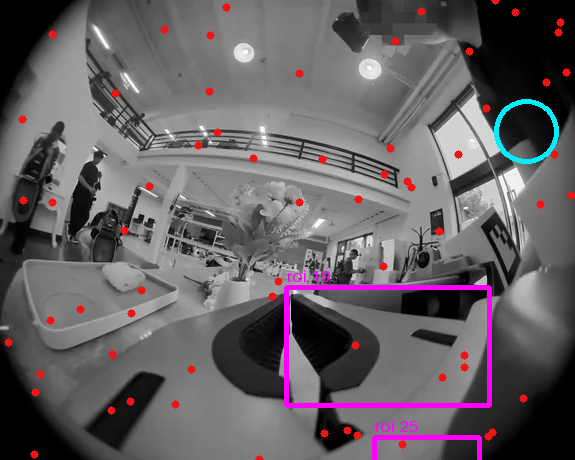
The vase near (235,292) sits 0.18 m from the camera.
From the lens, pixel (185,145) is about 2.86 m away.
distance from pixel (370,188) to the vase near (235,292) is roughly 2.96 m
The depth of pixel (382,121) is 2.66 m.
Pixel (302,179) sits 2.40 m from the camera.
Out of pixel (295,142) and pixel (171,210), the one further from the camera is pixel (295,142).
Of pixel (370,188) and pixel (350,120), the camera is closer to pixel (370,188).
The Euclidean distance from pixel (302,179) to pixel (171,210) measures 2.72 m.
